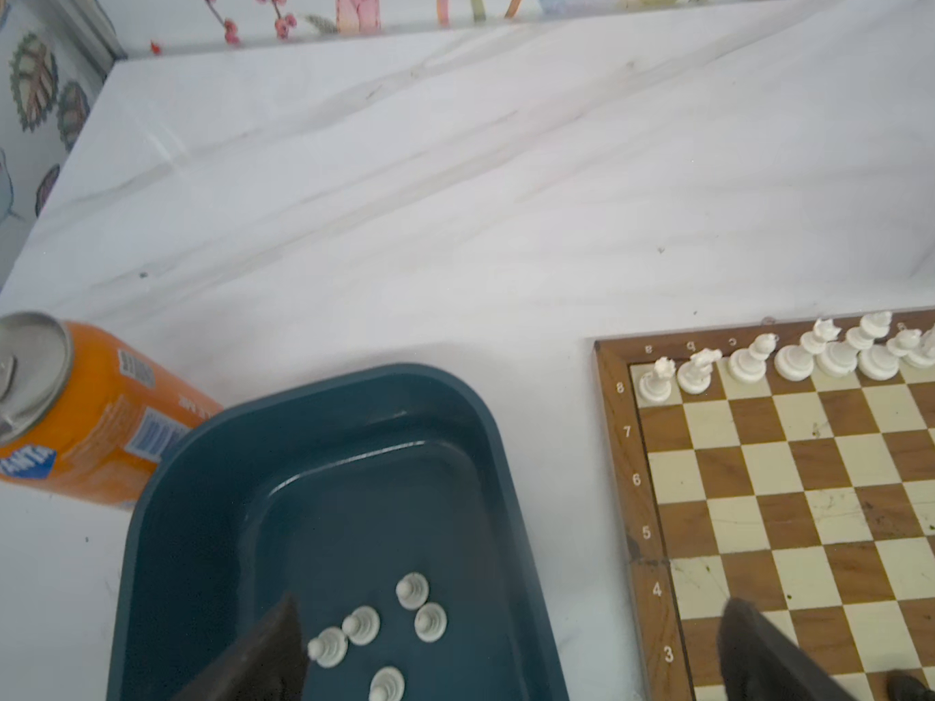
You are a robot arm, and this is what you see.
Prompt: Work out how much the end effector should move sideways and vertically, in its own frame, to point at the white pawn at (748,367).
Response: 13.6 centimetres right, 3.0 centimetres down

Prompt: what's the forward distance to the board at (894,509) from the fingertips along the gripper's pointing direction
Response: 11.4 centimetres

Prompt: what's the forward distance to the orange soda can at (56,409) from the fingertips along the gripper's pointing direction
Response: 8.7 centimetres

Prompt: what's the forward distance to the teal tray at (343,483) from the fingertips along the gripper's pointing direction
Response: 14.7 centimetres

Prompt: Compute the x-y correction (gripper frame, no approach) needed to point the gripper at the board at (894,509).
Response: 19.6 centimetres right, 7.8 centimetres down

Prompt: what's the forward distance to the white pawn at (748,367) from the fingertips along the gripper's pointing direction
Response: 17.0 centimetres

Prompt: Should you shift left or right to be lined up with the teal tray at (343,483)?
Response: Left

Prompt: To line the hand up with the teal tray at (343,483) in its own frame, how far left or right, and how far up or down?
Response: 9.5 centimetres left, 8.7 centimetres down

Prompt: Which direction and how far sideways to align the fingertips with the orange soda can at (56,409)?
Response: 16.8 centimetres left

